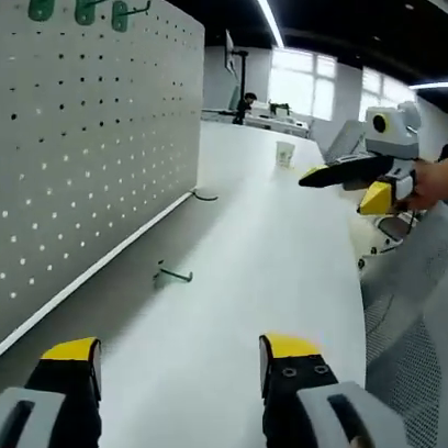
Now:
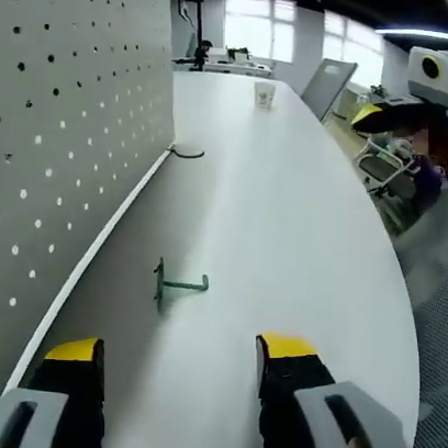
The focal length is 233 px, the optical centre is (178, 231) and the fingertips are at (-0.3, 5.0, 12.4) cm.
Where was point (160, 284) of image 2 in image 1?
[160, 269]
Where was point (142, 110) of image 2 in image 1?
[166, 153]
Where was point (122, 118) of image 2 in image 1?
[147, 158]
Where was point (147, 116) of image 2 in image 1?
[171, 159]
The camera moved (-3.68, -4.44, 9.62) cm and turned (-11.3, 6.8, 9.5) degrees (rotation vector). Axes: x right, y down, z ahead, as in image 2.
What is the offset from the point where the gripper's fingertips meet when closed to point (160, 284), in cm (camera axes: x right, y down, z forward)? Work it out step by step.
Same point in image 1: (160, 269)
Lens distortion: small
Without the rotation = (160, 269) rotated by (11.3, -6.8, -9.5) degrees = (135, 228)
Shift in y = 228 − 284 = -56 px
Pixels from centre = 228 − 231 = -3 px
Depth = (focal length × move down − pixels from centre × move ahead) ÷ shift = (233 × (-4.44) − (-3) × 9.62) ÷ (-56) = (-1034.52 − (-28.86)) ÷ (-56) = -1005.66 ÷ (-56) = 18.0 cm
Right of the camera = (x − centre x) × depth ÷ focal length = (160 − 178) × 18.0 ÷ 233 = -1.4 cm
Down from the camera = (y − centre y) × depth ÷ focal length = (284 − 231) × 18.0 ÷ 233 = 4.1 cm
From the fingertips = (right, down, depth) − fingertips = (-1.4, 4.1, 18.0) − (-0.3, 5.0, 12.4) = (-1.1, -0.9, 5.6) cm
Between the fingers? no
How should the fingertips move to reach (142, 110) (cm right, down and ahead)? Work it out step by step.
Same point in image 1: (166, 153)
Lens distortion: too large to triangulate
Estimated depth ≈ 24.9 cm
Right of the camera ≈ -4.3 cm
Down from the camera ≈ -14.4 cm
From the fingertips = (right, down, depth) − fingertips = (-4.3, -14.4, 24.9) − (-0.3, 5.0, 12.4) = (-4.0, -19.4, 12.5) cm
Between the fingers? no
